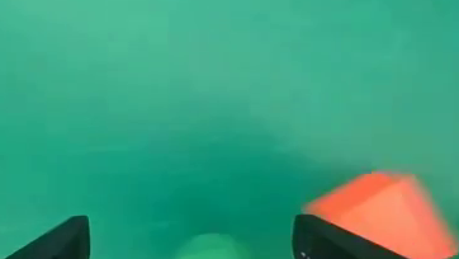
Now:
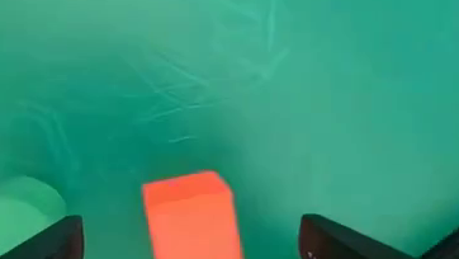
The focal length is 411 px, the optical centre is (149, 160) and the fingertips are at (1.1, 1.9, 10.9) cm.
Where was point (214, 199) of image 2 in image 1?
[389, 194]
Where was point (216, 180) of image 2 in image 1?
[381, 178]
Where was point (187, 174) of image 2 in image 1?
[347, 183]
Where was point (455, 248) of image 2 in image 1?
out of view
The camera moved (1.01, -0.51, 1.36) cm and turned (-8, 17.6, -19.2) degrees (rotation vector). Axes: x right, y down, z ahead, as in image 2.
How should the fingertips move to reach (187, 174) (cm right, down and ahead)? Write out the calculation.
Same point in image 1: (347, 183)
Lens distortion: small, but the parallax is too slight for a reliable depth
Depth by eye ≈ 17.0 cm
Right of the camera = (x − centre x) × depth / focal length = (187 − 149) × 17.0 / 411 = 1.6 cm
Down from the camera = (y − centre y) × depth / focal length = (174 − 160) × 17.0 / 411 = 0.6 cm
From the fingertips = (right, down, depth) − fingertips = (1.6, 0.6, 17.0) − (1.1, 1.9, 10.9) = (0.5, -1.3, 6.1) cm
Would the fingertips close on that exact spot? no
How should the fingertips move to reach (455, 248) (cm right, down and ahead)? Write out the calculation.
Same point in image 1: out of view, so can't triangulate
Depth by eye ≈ 18.0 cm
Right of the camera ≈ 13.6 cm
Down from the camera ≈ 3.9 cm
From the fingertips = (right, down, depth) − fingertips = (13.6, 3.9, 18.0) − (1.1, 1.9, 10.9) = (12.5, 2.0, 7.1) cm
Would the fingertips close on that exact spot? no
